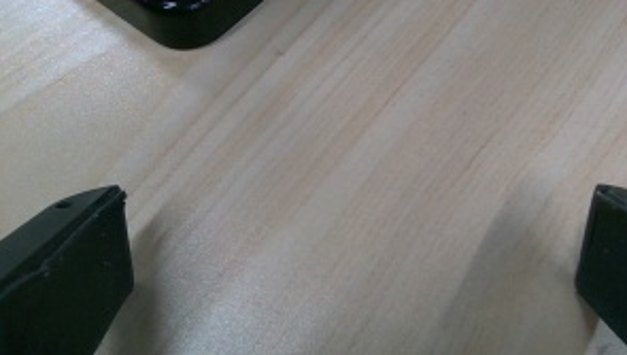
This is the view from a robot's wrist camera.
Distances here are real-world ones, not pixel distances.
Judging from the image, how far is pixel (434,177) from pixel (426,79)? approx 2.8 cm
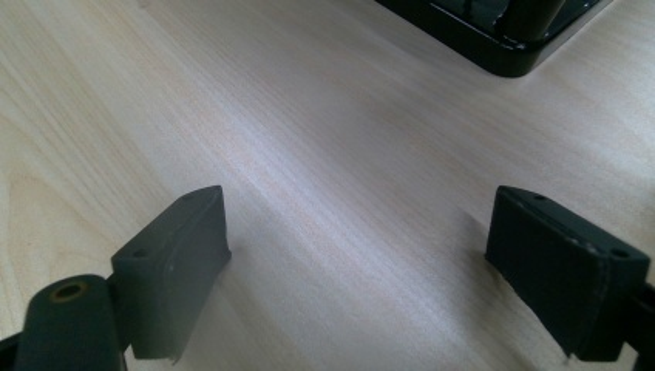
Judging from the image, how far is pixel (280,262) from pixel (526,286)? approx 6.5 cm
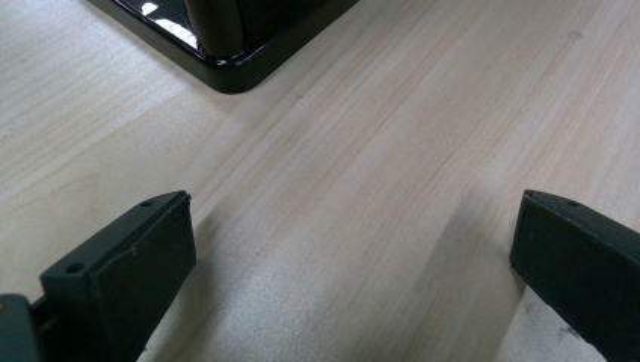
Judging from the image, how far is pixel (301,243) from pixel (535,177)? approx 8.1 cm
